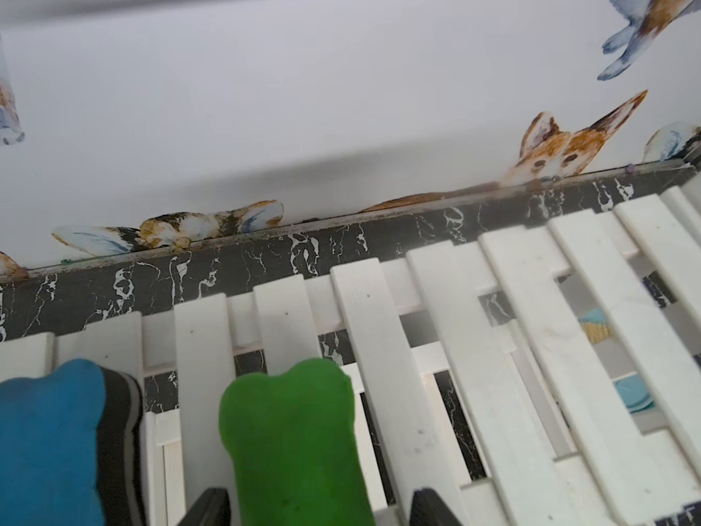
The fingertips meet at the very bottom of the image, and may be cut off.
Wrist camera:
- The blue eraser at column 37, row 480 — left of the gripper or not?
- yes
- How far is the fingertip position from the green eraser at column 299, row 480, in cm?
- around 1.7 cm
